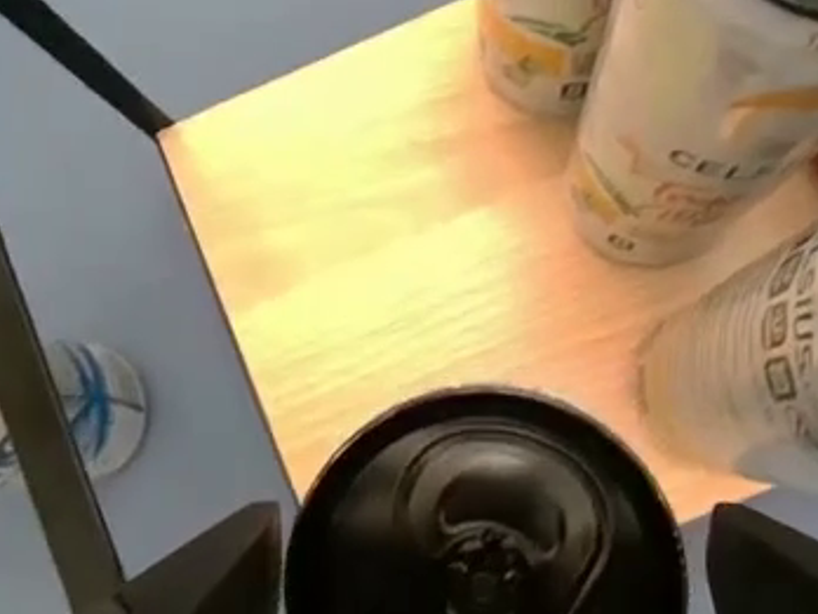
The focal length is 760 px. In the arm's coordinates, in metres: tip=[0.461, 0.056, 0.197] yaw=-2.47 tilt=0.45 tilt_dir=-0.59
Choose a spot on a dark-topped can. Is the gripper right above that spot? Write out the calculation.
Dark-topped can: at (485, 579)
Going straight down, the gripper lands at: (507, 539)
Offset right in the image ≈ -0.002 m
Offset up in the image ≈ -0.005 m
Image right, in the arm's axes = (cos(yaw), sin(yaw)) = (cos(-2.47), sin(-2.47)) = (-0.783, -0.622)
Image up, in the arm's axes = (-sin(yaw), cos(yaw)) = (0.622, -0.783)
Move = offset right · image right + offset up · image up = -0.002 · (-0.783, -0.622) + (-0.005) · (0.622, -0.783) = (-0.002, 0.005) m
Target = tip + move = (0.461, 0.056) + (-0.002, 0.005) = (0.459, 0.061) m
Distance to move = √((-0.002)² + 0.005²) = 0.005 m
Lined up (within 0.02 m)? 0.005 < 0.02, so yes
